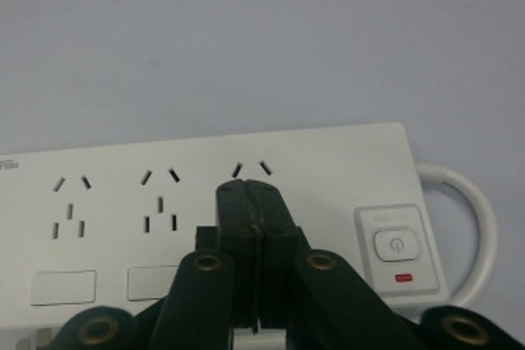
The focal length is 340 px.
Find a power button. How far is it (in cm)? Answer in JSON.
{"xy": [395, 242], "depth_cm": 14.5}
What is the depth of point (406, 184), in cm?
15.4
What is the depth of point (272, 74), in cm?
20.9
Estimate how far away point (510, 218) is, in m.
0.169
